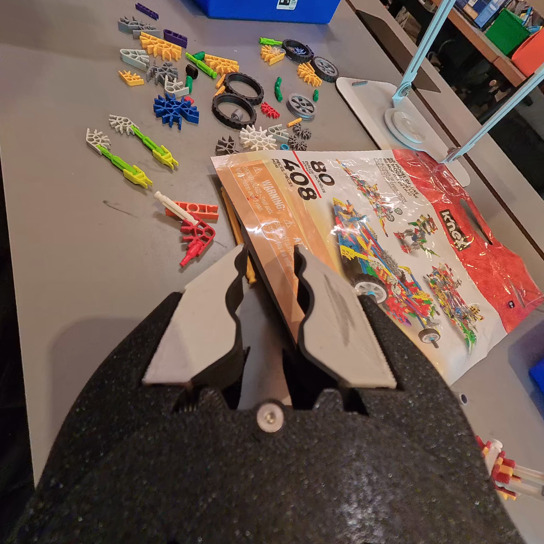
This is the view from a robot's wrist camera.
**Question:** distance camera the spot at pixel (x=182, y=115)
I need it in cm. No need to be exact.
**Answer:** 21 cm

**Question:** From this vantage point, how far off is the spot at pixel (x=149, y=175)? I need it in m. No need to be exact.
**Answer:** 0.18 m

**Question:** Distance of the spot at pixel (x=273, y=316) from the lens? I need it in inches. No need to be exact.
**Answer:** 7 in

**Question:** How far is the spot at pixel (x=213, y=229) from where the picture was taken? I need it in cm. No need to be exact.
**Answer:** 17 cm

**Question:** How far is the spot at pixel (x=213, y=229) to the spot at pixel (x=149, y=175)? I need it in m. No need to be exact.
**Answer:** 0.07 m

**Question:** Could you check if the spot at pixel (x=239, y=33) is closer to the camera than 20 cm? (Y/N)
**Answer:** N

